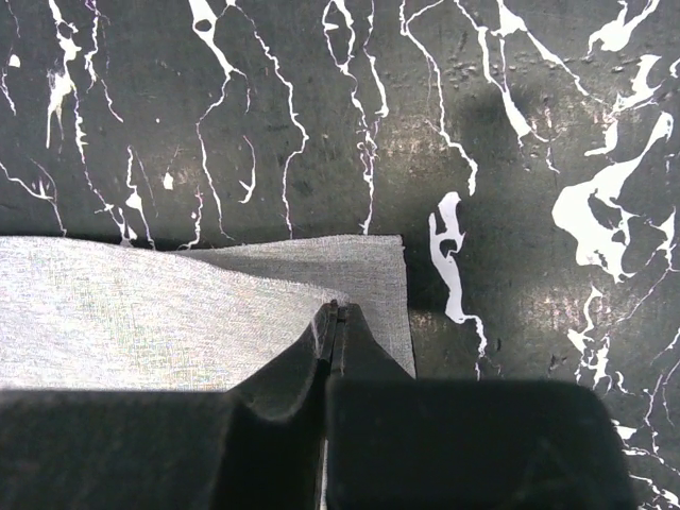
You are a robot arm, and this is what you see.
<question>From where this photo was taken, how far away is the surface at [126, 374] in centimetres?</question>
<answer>23.8 cm.</answer>
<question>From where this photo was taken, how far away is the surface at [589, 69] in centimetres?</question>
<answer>15.0 cm.</answer>
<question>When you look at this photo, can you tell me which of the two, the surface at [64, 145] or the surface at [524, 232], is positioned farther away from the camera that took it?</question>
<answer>The surface at [64, 145].</answer>
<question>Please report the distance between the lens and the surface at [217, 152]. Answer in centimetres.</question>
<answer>19.6 cm.</answer>
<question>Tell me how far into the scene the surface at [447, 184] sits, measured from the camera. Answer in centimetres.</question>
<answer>17.2 cm.</answer>
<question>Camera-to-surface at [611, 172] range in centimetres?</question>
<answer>15.5 cm.</answer>
